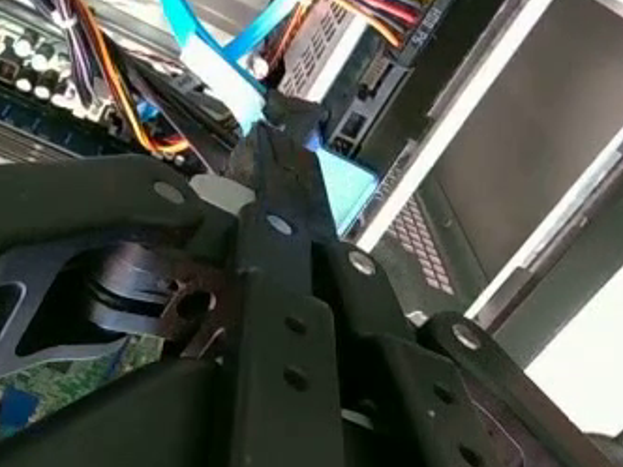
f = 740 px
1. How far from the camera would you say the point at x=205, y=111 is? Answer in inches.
12.3 inches
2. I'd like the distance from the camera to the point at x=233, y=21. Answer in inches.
14.0 inches
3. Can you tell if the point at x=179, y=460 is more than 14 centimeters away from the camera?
no
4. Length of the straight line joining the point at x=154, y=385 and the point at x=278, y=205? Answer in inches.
2.2 inches
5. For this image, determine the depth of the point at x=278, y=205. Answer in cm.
13.2 centimeters
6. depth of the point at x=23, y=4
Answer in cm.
33.6 centimeters
